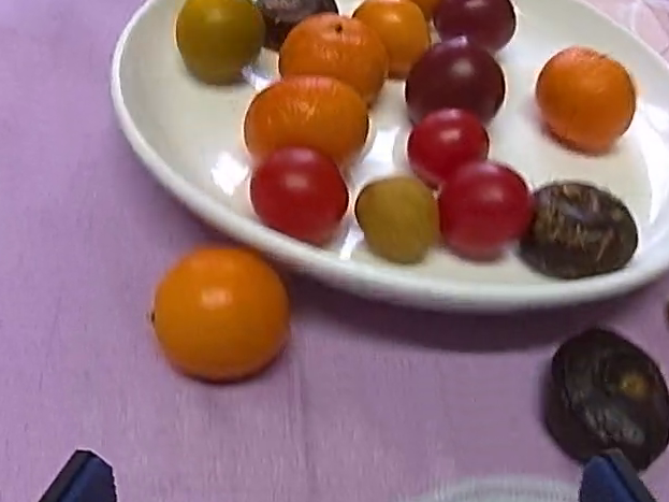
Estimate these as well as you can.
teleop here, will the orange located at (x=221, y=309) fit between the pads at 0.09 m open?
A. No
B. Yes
B
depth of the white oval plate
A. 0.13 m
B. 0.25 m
B
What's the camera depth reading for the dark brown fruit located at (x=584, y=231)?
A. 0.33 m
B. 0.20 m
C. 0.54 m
B
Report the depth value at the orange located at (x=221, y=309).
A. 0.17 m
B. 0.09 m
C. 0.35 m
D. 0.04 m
A
